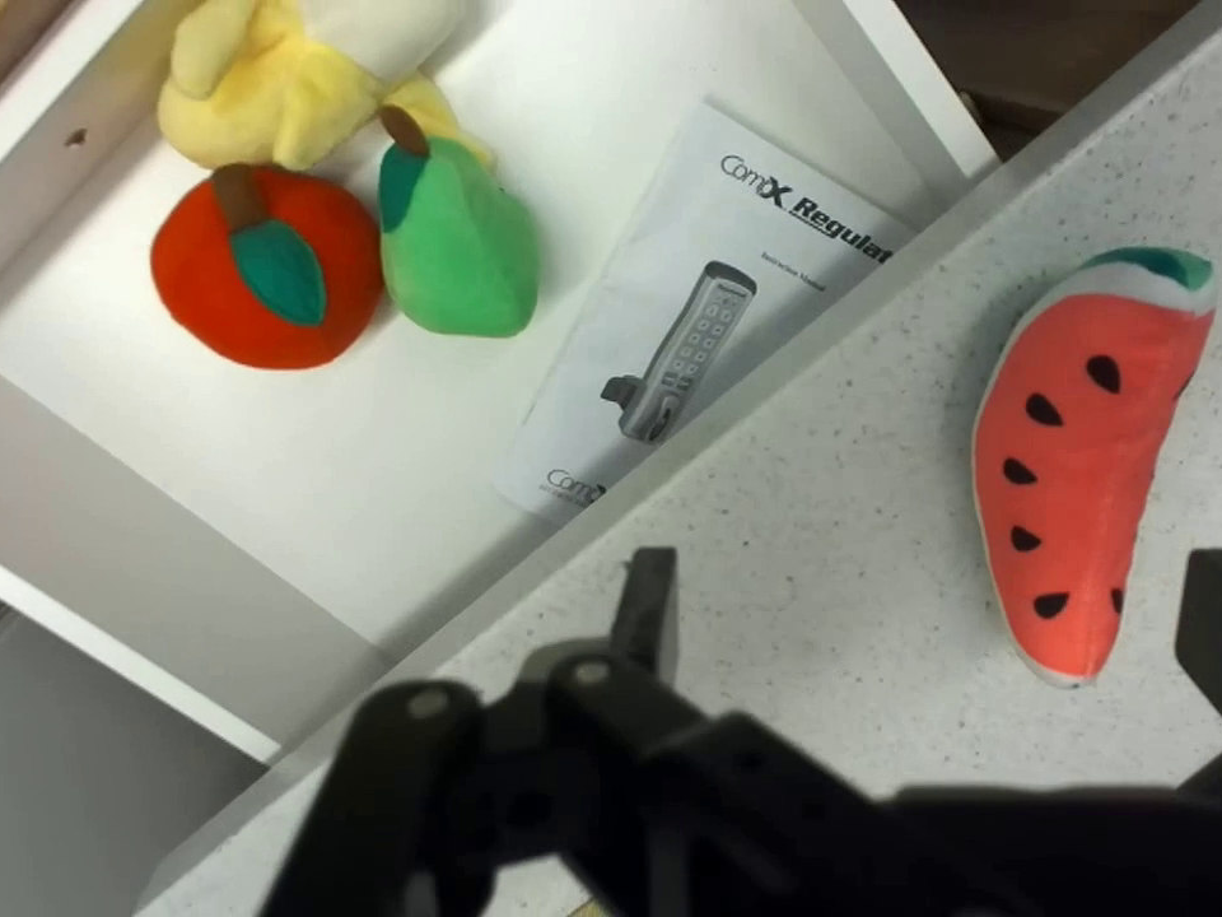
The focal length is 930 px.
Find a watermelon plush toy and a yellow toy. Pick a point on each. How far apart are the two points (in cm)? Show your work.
Watermelon plush toy: pixel (1066, 473), depth ~ 25.5 cm
Yellow toy: pixel (295, 89), depth ~ 32.7 cm
Gap across the image ~ 27.9 cm
Depth gap = 32.7 - 25.5 = 7.2 cm
Straight-line distance = sqrt(gap across the image**2 + depth gap**2) = sqrt(27.9**2 + 7.2**2) = 28.8 cm
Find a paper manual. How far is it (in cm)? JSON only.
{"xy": [702, 307], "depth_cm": 43.1}
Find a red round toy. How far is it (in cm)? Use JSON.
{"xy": [269, 268], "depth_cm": 34.3}
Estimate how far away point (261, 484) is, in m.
0.453
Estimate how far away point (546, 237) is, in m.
0.416
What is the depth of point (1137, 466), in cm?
25.4
